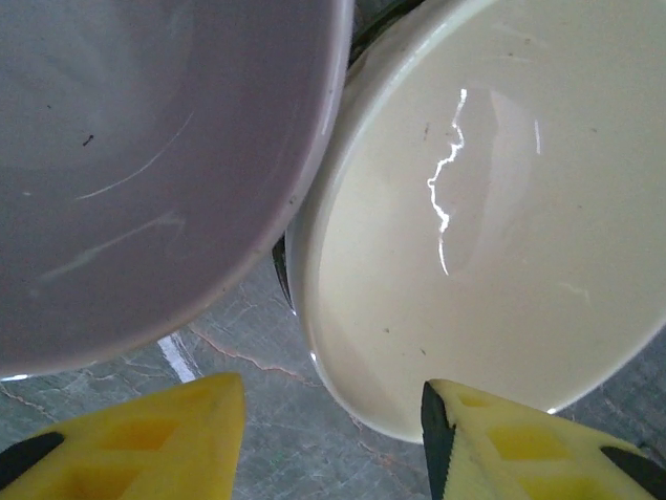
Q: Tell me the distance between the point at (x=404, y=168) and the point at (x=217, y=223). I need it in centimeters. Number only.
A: 7.7
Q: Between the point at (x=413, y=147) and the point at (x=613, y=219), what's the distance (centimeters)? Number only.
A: 6.3
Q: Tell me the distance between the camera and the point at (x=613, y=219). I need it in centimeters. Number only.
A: 12.2
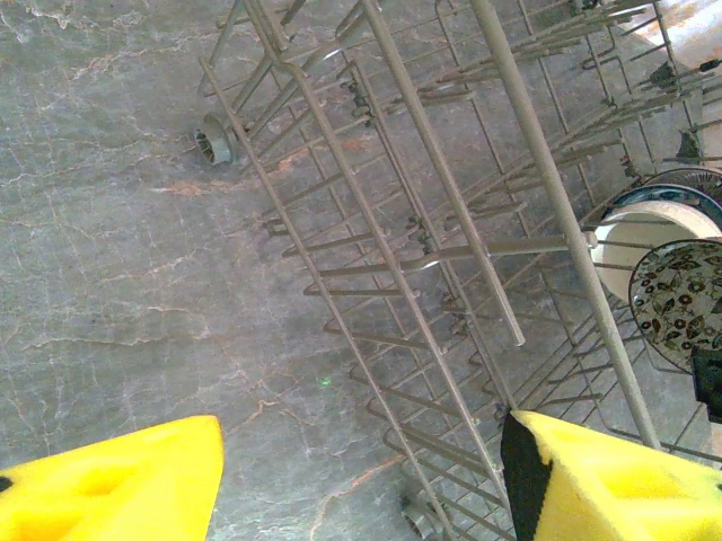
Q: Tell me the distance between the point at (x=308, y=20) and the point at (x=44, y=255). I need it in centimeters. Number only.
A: 26.2
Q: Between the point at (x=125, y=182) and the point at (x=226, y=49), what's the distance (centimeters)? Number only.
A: 12.4
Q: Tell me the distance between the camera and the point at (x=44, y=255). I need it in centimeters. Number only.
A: 26.4
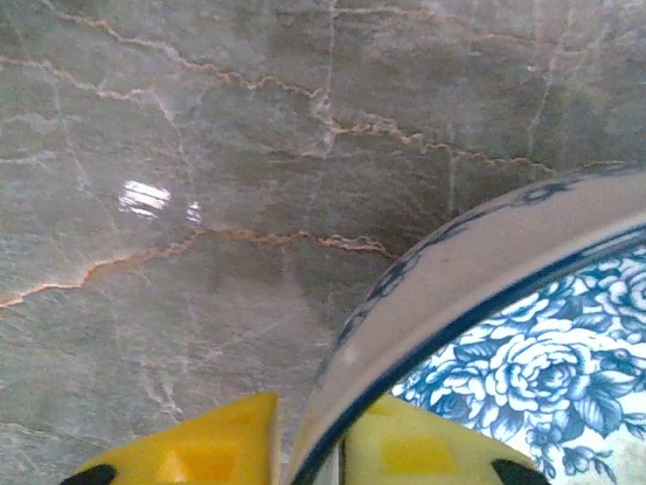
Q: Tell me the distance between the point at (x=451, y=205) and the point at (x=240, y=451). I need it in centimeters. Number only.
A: 6.7
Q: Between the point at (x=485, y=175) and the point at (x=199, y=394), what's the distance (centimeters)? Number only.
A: 9.3
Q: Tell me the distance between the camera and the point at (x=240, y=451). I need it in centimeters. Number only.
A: 6.7
